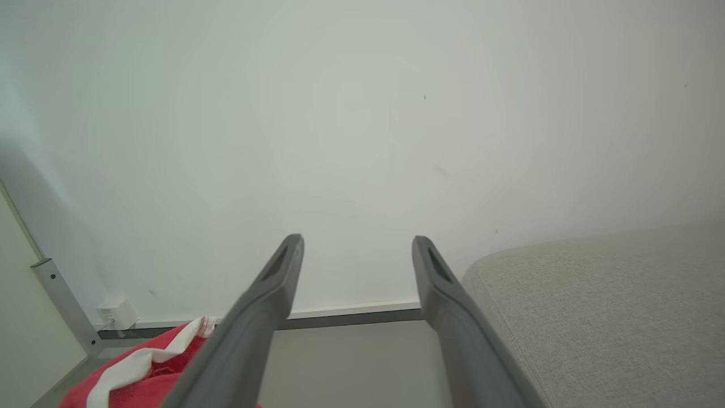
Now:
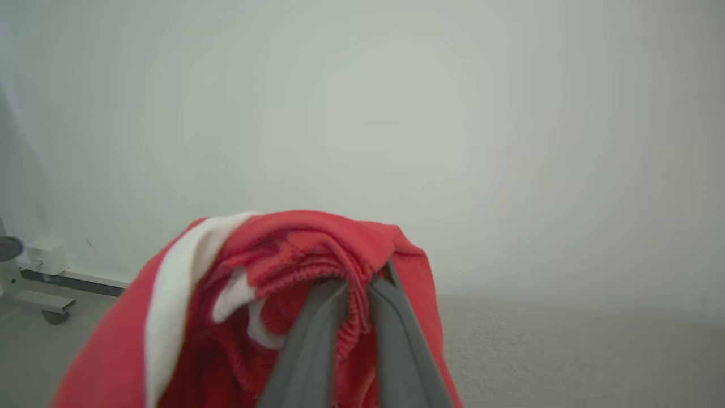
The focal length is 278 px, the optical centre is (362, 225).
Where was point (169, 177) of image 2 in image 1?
[207, 209]
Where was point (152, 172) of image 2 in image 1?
[190, 209]
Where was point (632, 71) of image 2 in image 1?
out of view
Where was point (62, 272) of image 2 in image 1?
[133, 324]
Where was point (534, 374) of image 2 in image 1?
[645, 296]
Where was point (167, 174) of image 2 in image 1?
[204, 206]
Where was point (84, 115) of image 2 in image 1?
[116, 173]
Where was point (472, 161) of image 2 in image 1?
[500, 106]
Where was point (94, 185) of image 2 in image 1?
[141, 236]
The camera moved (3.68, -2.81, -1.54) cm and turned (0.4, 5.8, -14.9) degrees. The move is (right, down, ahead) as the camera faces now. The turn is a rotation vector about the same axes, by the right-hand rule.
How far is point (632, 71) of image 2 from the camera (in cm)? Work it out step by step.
Same point in image 1: out of view, so can't triangulate
Estimated depth ≈ 53.4 cm
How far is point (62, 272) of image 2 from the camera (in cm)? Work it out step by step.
Same point in image 1: (133, 324)
Lens distortion: too large to triangulate
Estimated depth ≈ 81.3 cm
